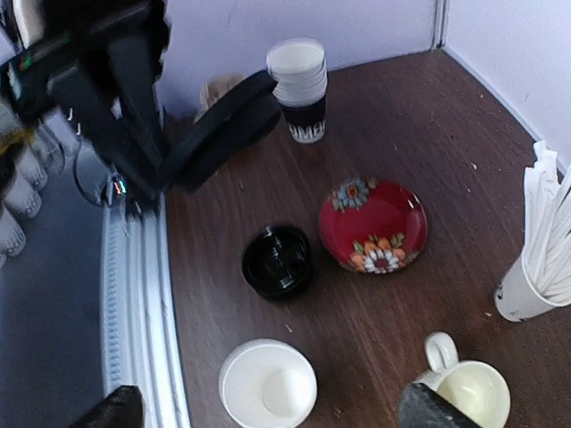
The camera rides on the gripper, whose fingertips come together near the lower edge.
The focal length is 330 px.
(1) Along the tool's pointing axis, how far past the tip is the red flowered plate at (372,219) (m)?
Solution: 0.368 m.
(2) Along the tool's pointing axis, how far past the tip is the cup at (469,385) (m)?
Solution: 0.143 m.
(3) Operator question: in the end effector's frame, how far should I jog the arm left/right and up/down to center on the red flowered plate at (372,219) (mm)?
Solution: Right 148 mm; down 81 mm.
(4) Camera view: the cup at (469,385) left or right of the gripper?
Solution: Right.
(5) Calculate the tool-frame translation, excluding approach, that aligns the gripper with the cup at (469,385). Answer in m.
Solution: Right 0.227 m; down 0.191 m.
